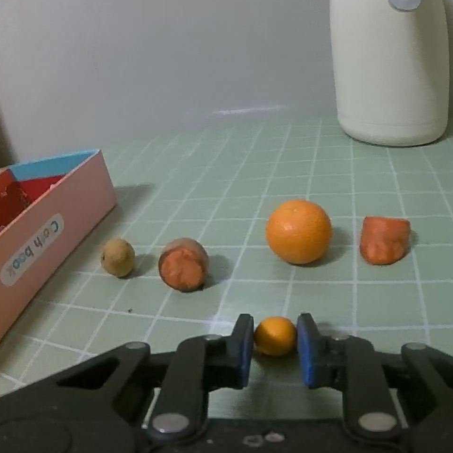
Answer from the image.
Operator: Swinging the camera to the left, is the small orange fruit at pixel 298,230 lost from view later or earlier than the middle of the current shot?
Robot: earlier
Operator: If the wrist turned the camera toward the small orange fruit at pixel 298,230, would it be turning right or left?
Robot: right
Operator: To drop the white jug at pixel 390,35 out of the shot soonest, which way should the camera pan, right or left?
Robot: left
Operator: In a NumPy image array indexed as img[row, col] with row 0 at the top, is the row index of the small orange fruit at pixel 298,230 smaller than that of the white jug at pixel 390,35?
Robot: no
